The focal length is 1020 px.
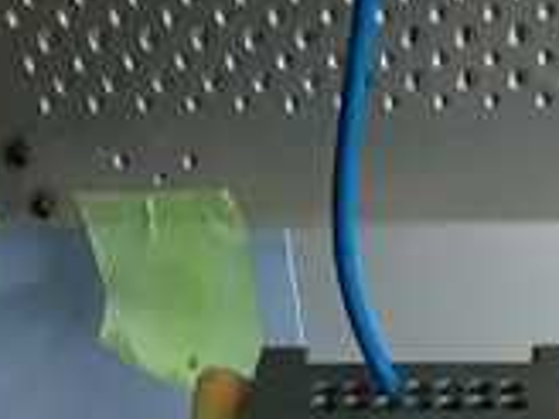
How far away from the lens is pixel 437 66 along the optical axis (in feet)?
1.284

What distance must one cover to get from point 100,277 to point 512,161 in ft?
0.735

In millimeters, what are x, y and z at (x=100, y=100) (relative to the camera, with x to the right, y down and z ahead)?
(-72, -44, 432)

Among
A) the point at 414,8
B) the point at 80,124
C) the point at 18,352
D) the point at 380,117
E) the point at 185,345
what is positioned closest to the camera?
the point at 414,8

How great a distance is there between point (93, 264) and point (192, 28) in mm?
171

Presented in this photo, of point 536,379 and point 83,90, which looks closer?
point 536,379

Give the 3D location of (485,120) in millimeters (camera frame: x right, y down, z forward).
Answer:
(82, -36, 405)

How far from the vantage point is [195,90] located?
0.417 meters

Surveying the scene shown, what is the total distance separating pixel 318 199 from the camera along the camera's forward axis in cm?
44.6

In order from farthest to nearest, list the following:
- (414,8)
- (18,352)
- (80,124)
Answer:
1. (18,352)
2. (80,124)
3. (414,8)

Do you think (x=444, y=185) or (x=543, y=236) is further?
(x=543, y=236)

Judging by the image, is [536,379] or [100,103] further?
[100,103]

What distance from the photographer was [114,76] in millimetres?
423

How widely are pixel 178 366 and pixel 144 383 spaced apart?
0.098 metres

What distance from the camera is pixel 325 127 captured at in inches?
16.47

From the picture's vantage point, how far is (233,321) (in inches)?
19.01

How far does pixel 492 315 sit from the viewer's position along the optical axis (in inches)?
19.57

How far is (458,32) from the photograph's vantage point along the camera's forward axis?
1.245ft

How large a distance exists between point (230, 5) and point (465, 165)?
0.378 ft

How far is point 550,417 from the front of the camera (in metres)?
0.109

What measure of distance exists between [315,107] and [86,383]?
24.0cm

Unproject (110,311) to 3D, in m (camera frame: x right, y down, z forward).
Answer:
(-0.078, 0.048, 0.494)

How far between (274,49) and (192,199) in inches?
3.55
